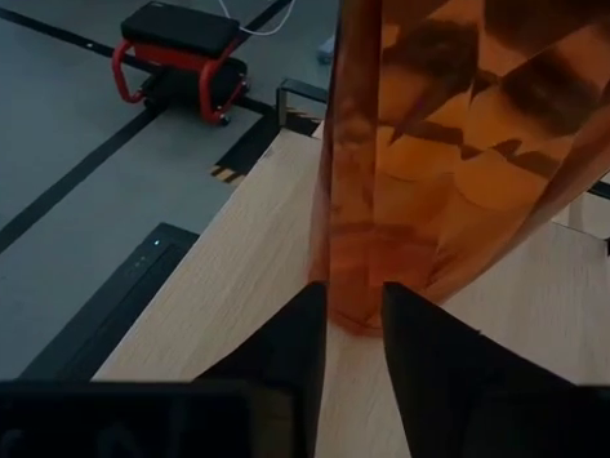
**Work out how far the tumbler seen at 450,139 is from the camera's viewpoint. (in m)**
About 0.106 m.

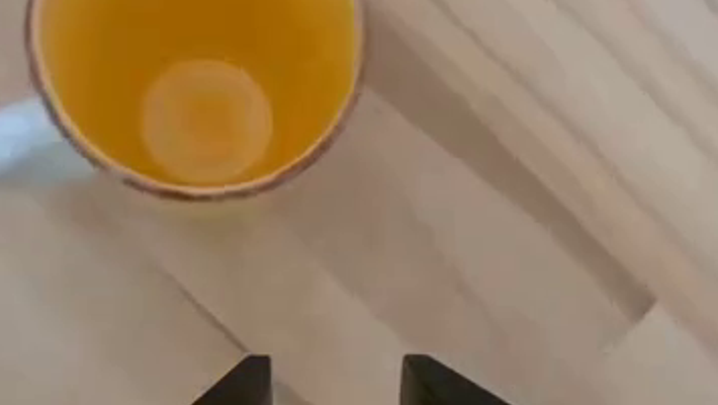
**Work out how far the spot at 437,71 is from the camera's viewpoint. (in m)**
About 0.295 m.

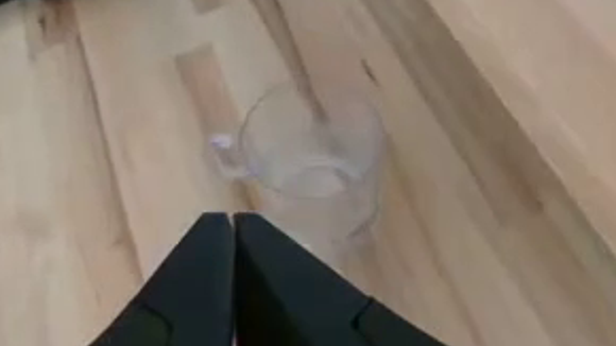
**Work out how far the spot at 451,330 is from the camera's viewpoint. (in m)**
About 0.394 m.

